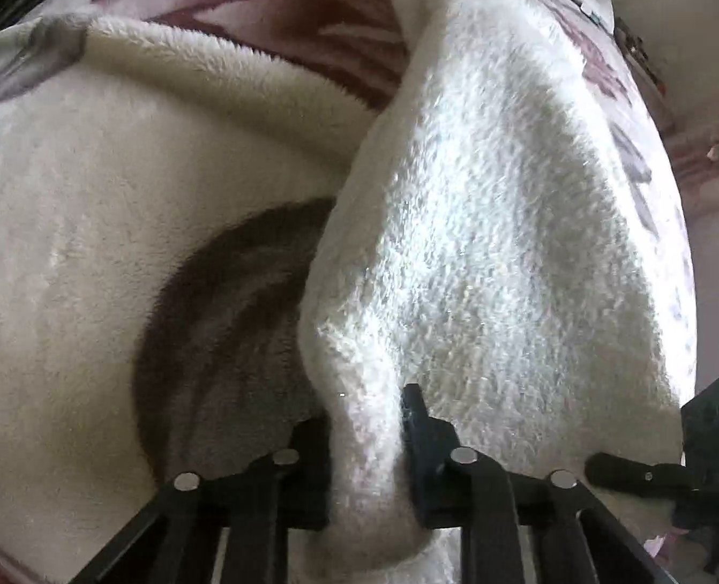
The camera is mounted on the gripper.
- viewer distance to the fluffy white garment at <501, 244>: 13.6 cm
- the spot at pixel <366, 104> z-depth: 16.9 cm
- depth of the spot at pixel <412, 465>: 7.6 cm
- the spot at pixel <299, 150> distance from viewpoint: 14.8 cm
